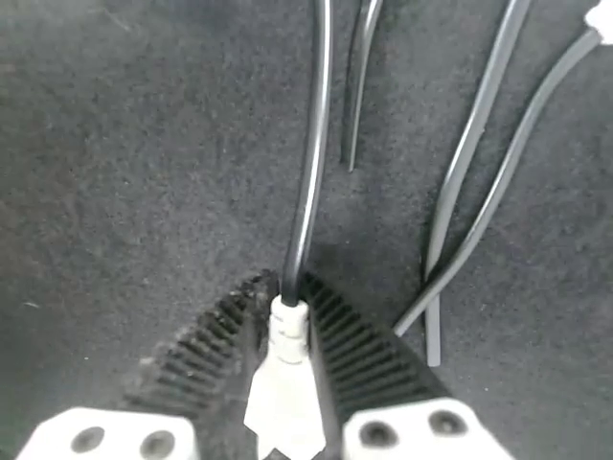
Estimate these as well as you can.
Estimate depth: the white two-prong plug at (288, 335). (Unit: cm)

roughly 11.7 centimetres

Depth check: is point (397, 161) in front of point (356, 298) from the camera's point of view? (yes/no)

yes

Does point (151, 139) sit beyond the 30 centimetres mark from the camera? (yes/no)

no

